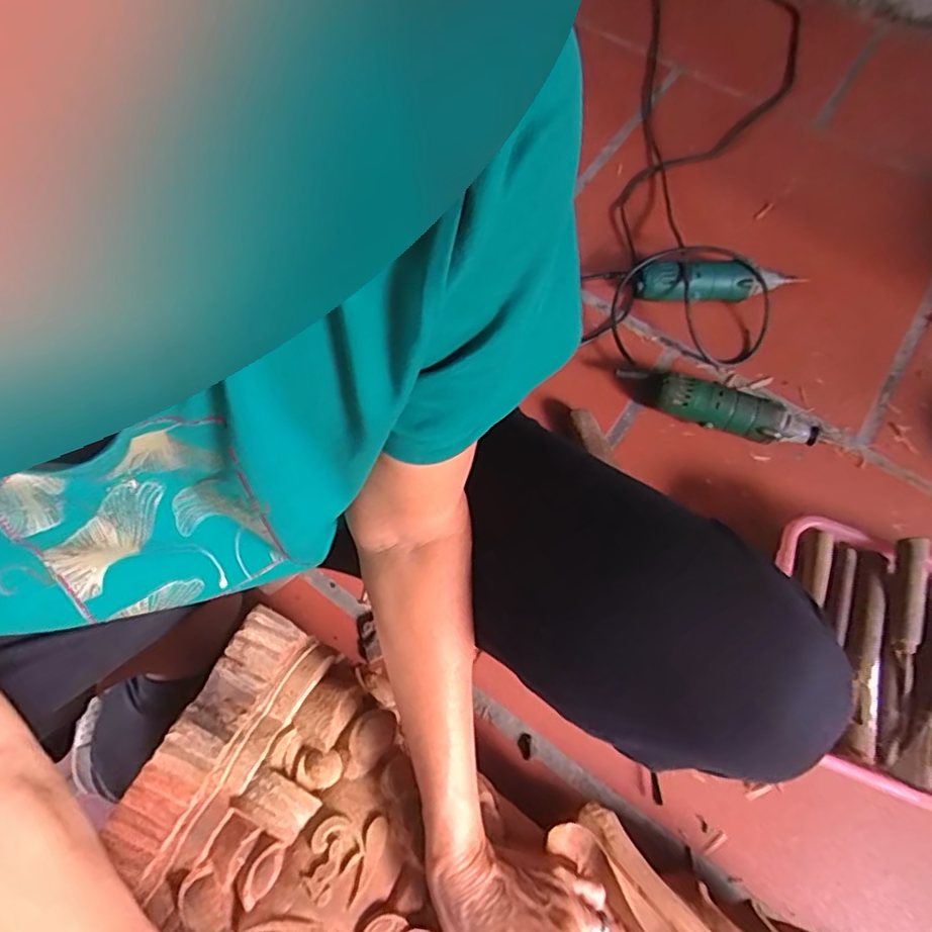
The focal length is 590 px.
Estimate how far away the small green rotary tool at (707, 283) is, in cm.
78.6
